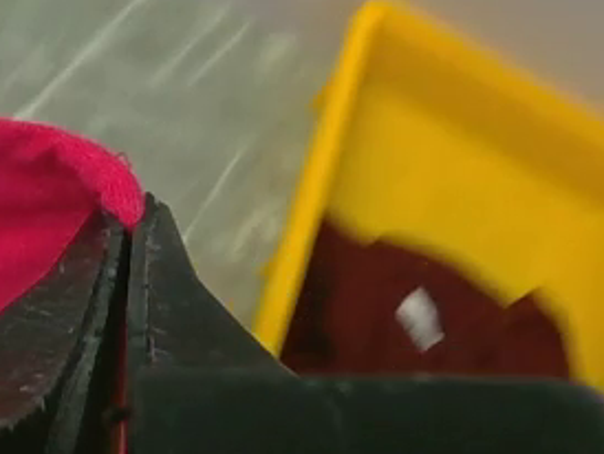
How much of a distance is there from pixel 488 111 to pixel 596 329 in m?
0.155

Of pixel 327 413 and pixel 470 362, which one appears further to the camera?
pixel 470 362

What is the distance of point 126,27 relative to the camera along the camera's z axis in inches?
22.07

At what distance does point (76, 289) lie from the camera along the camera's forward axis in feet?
0.335

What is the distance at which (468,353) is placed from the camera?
0.548 m

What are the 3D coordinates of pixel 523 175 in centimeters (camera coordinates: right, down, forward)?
(15.1, -3.8, 63.2)

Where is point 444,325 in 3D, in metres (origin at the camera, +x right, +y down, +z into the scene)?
(0.083, 0.057, 0.553)

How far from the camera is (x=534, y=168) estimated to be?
2.051 ft

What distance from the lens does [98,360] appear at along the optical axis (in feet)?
0.283

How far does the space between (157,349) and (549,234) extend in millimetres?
594

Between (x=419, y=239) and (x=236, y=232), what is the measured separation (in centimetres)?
13.2

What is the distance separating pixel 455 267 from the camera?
589 millimetres

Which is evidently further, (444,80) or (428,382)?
(444,80)

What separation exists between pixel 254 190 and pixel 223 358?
47.1 centimetres

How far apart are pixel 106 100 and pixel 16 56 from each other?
0.063 m

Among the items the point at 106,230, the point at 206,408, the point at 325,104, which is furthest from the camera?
the point at 325,104

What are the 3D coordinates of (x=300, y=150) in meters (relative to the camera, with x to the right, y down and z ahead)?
(-0.002, -0.051, 0.584)

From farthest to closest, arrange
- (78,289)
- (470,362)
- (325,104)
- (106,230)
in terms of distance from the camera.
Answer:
(325,104) → (470,362) → (106,230) → (78,289)

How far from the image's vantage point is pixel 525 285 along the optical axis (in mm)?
624

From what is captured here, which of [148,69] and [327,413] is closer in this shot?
[327,413]

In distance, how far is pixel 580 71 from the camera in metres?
0.567

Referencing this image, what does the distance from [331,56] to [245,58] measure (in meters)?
0.059

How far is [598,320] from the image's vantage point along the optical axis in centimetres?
60.5
